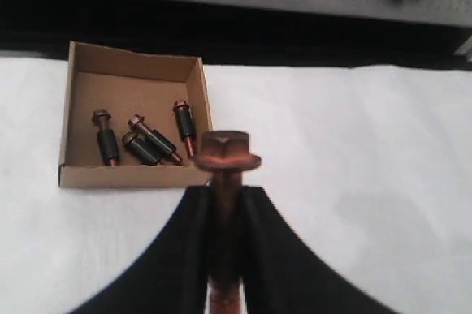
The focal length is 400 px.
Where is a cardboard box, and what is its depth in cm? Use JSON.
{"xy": [120, 81], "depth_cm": 48.8}
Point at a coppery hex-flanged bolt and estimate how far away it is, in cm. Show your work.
Position in the image: (164, 144)
Endpoints: (131, 117), (181, 162)
Size in pixels = √((181 - 131)² + (162 - 117)²) = 67 px
Physical size ≈ 7.5 cm
Distance from the camera = focal length · physical size / size in pixels = 400 · 7.5 / 67 = 44.8 cm
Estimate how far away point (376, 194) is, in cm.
52.4
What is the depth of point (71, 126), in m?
0.430
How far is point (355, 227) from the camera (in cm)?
48.4
